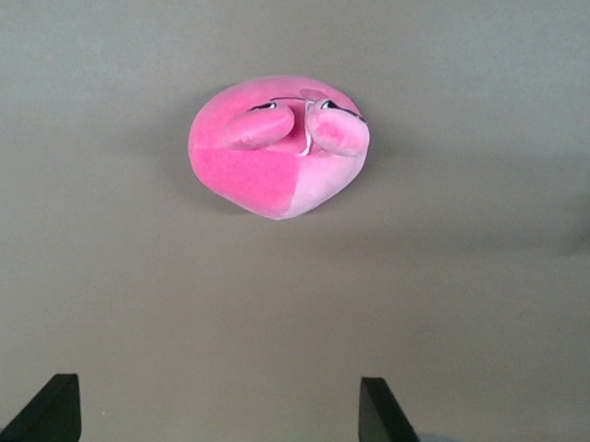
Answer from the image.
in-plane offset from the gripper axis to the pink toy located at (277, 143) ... 0.034 m right; 0.113 m up.
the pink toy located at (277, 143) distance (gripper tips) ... 0.283 m.
